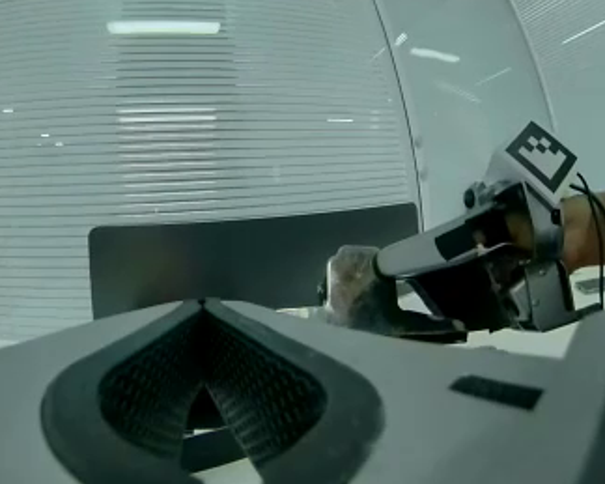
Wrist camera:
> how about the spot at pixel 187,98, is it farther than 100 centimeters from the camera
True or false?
False
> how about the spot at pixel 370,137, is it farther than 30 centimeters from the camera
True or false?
True
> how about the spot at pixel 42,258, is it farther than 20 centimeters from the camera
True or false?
True
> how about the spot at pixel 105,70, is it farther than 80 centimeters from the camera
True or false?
False
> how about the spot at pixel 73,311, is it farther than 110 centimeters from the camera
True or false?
False
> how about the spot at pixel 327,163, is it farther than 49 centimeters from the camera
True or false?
True
